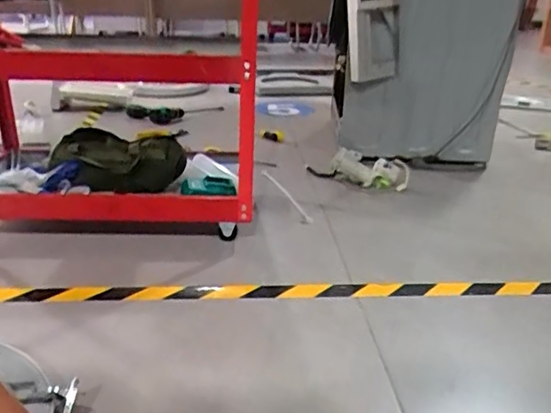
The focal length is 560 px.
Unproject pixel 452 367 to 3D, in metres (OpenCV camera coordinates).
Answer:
(0.278, 0.252, 0.883)

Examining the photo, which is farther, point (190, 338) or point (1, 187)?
point (1, 187)

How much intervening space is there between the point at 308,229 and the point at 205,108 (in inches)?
55.74

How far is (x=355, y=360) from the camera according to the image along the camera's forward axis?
0.883 m

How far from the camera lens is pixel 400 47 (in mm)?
1424

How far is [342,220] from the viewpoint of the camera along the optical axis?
52.42 inches

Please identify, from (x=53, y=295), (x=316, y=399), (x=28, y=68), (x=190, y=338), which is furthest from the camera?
(x=28, y=68)

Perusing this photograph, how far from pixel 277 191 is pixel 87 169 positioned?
1.668ft

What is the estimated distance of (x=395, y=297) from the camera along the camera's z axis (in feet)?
3.444

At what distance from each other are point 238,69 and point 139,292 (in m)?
0.457

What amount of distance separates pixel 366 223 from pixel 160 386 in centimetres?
65.1

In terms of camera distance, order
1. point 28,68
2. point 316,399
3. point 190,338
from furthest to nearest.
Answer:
point 28,68 > point 190,338 > point 316,399

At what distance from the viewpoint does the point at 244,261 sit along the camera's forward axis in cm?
119.0

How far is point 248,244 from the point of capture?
1.245 m

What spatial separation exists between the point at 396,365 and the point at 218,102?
1.846 meters

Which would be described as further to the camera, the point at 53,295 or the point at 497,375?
the point at 53,295

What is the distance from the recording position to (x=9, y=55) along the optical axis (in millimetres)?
1192

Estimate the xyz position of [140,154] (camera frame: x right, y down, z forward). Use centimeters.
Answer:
(-30.2, -11.7, 125.8)

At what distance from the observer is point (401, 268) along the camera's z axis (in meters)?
1.240

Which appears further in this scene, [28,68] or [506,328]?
[28,68]

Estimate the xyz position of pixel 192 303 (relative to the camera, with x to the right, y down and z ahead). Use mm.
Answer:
(-151, 176, 1022)

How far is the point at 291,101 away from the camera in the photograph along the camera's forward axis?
95.74 inches

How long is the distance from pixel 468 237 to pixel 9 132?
43.87 inches
